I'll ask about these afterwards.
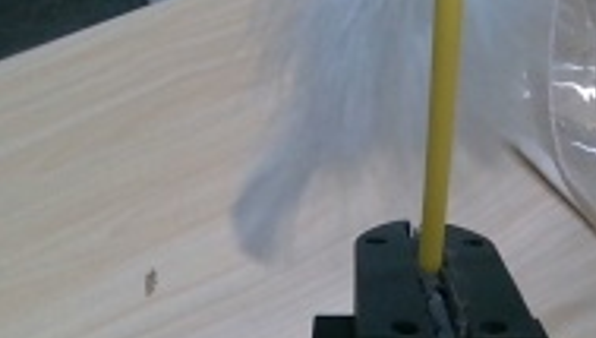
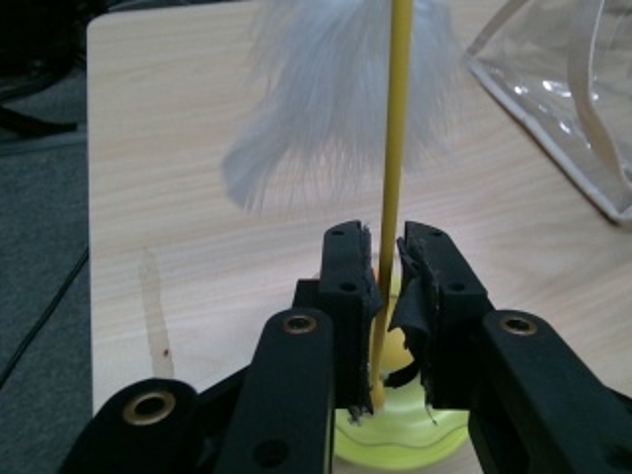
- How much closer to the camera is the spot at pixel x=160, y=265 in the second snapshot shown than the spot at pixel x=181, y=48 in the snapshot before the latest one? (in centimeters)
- 21.5 cm.
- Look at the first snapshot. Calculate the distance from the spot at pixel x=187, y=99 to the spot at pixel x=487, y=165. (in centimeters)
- 18.7 cm.
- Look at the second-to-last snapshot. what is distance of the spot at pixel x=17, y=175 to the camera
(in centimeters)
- 41.2 cm.
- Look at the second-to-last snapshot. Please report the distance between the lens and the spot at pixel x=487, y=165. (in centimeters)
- 37.1 cm.
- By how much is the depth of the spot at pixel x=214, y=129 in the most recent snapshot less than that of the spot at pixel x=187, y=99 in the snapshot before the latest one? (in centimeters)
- 11.4 cm.
